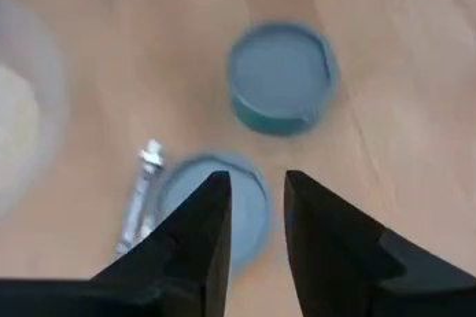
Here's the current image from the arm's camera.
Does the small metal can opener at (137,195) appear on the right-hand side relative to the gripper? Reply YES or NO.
NO.
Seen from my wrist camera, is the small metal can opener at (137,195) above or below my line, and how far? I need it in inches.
3.1 inches down in the wrist view.
